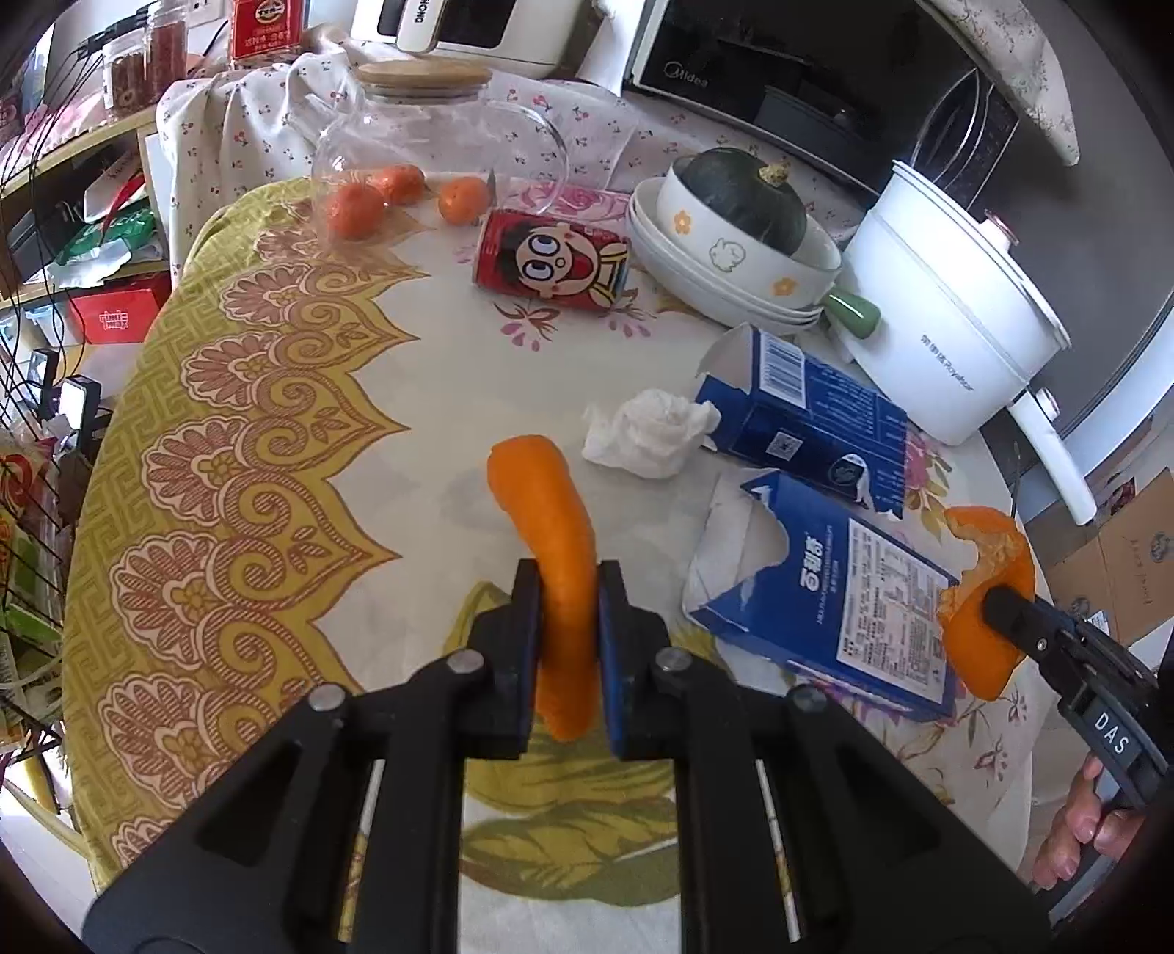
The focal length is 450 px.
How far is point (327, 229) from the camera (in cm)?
25.4
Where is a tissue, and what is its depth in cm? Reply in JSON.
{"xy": [650, 439], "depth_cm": 19.4}
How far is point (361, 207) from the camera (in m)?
0.245
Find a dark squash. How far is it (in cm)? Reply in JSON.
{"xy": [752, 194], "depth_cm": 23.8}
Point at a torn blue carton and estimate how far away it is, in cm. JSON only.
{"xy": [792, 581], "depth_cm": 17.0}
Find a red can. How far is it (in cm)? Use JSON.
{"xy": [540, 256], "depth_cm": 22.9}
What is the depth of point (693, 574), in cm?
18.9
